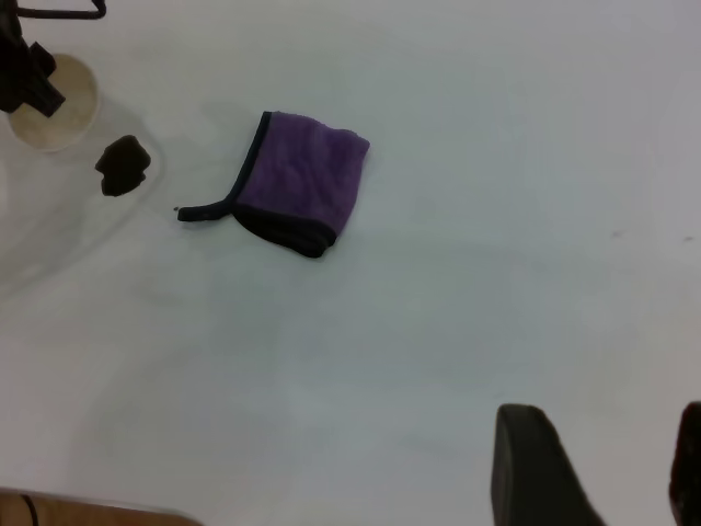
Camera-to-wooden strip at 66,510 range in cm? 46.5 centimetres
So how far away from us is the rag at 301,181 in this picture in cm? 58.9 centimetres
Depth of pixel 257,369 from the viewer in cm? 51.3 centimetres
Report the depth difference of pixel 581,31 with respect to pixel 551,283. (Unit: cm) 14.5 centimetres
Which is more close to camera, pixel 424,461 or pixel 624,147? pixel 424,461
I'd like the distance from the camera to pixel 348,289. (Unit: cm) 54.7 centimetres
